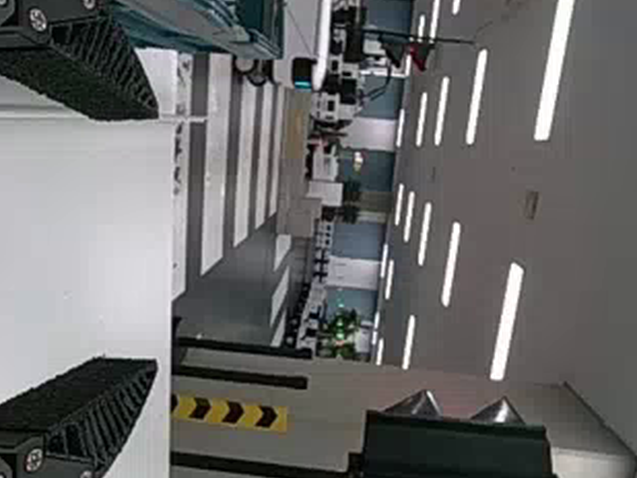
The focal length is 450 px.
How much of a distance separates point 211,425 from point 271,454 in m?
0.38

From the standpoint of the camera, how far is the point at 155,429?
2.210 ft

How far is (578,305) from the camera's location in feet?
10.19

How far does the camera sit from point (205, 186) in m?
3.18

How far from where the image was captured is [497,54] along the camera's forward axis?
551.0 centimetres

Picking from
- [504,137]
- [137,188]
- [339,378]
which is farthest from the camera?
[504,137]

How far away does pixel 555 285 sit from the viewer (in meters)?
3.47

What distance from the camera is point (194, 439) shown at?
2.44m

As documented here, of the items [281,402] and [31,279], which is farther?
[281,402]

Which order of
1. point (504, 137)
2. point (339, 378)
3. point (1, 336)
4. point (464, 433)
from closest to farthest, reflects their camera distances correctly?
1. point (1, 336)
2. point (464, 433)
3. point (339, 378)
4. point (504, 137)

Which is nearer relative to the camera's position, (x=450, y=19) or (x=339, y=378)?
(x=339, y=378)

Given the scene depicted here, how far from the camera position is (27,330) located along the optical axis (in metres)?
0.37

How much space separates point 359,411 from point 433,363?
480.8 centimetres

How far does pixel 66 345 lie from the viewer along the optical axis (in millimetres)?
433

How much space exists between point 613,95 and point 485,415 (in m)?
2.38

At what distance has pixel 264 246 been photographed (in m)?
5.95

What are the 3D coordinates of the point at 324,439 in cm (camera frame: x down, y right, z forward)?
(109.6, 3.4, 242.8)

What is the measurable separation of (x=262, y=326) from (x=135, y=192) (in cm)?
608.6

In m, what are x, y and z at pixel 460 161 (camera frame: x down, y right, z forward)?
(-1.189, 2.184, 6.850)

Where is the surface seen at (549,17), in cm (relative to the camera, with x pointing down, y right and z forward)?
(-207.1, 215.4, 412.7)

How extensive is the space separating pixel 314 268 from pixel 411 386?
915.7 centimetres

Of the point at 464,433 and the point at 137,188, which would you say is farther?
the point at 464,433

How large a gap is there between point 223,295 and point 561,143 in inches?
122.93
